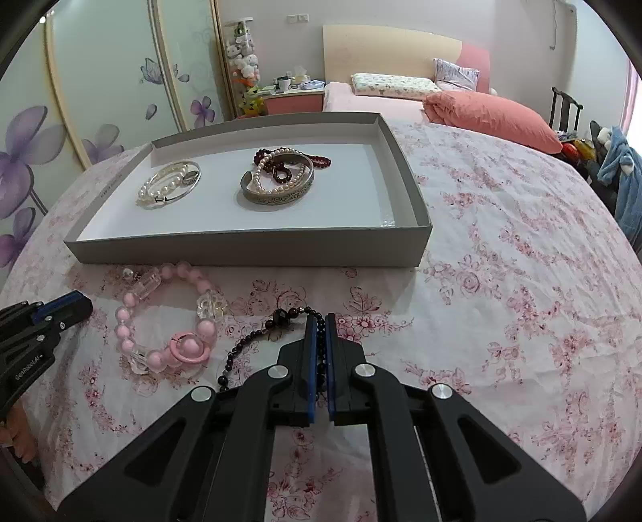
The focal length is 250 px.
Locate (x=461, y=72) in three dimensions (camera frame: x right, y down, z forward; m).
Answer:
(1.164, -1.551, 1.347)

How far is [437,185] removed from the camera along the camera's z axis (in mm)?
209

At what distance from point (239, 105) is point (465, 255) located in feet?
7.29

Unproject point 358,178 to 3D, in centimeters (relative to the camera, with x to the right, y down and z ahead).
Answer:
(3.4, -7.3, 21.3)

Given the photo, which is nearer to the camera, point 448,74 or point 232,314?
point 232,314

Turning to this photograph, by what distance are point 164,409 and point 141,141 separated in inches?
55.51

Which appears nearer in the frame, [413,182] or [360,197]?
[413,182]

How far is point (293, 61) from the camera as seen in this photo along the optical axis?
158.9cm

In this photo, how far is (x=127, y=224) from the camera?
0.20 meters

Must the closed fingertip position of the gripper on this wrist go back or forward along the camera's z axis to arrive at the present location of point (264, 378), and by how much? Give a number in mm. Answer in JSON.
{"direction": "back", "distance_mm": 57}

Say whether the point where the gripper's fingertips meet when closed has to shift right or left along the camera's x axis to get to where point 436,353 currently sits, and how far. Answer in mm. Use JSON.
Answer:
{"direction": "right", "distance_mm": 60}

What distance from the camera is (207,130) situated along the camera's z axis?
0.891ft

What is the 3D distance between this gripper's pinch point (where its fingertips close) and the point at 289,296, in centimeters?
2.8

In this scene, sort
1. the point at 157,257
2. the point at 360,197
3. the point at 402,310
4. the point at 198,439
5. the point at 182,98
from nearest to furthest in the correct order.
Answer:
the point at 198,439 → the point at 402,310 → the point at 157,257 → the point at 360,197 → the point at 182,98

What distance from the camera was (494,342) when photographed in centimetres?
11.2

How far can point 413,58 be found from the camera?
4.664ft

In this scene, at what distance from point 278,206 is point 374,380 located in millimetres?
156

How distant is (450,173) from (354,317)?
19.3 cm

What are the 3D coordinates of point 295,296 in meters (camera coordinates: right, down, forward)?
(-0.015, 0.021, 0.142)

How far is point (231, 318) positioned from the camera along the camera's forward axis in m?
0.13

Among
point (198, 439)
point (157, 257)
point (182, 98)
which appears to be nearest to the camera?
point (198, 439)

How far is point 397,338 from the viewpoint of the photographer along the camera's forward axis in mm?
121

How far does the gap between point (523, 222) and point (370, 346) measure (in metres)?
0.19

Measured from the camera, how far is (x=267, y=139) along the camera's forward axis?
27.5 cm

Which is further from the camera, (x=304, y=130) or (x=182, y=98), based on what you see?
(x=182, y=98)

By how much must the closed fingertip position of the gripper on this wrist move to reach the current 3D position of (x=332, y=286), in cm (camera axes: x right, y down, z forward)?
(0.6, -2.1, 1.6)

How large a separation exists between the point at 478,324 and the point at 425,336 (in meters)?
0.04
